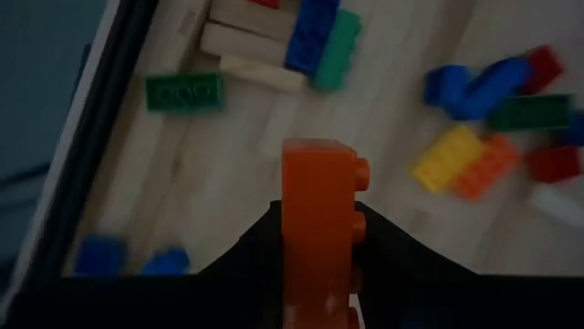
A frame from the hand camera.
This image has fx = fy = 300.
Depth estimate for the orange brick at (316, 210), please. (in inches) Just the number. 3.2
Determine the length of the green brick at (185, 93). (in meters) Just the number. 0.067
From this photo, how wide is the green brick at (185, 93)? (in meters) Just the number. 0.033
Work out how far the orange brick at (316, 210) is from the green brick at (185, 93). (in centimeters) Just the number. 21.3
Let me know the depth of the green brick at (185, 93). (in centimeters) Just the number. 25.4
